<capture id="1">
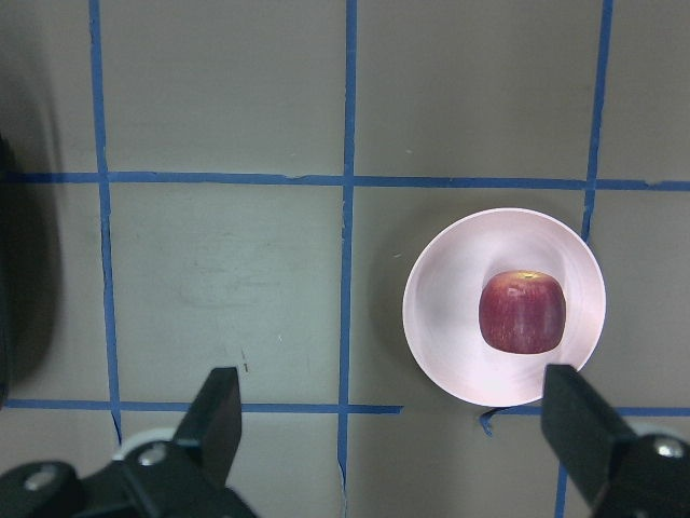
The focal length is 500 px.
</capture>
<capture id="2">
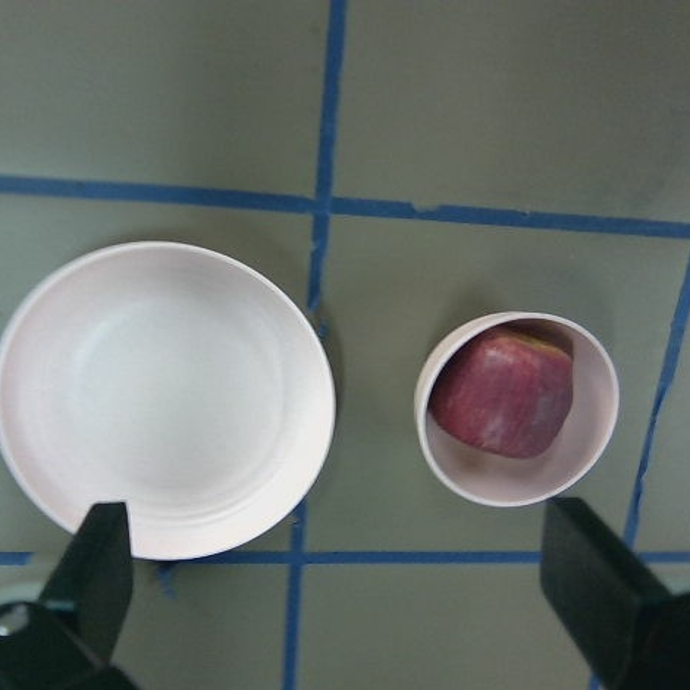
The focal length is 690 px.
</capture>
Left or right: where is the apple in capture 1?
right
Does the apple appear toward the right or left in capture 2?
right
